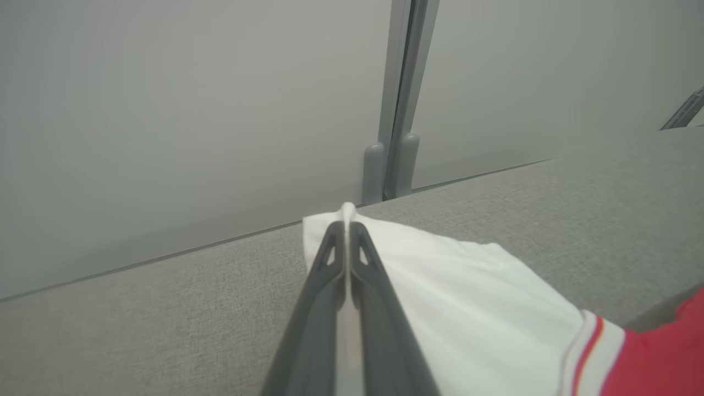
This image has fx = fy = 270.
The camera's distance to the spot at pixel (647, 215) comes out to 23.8cm.
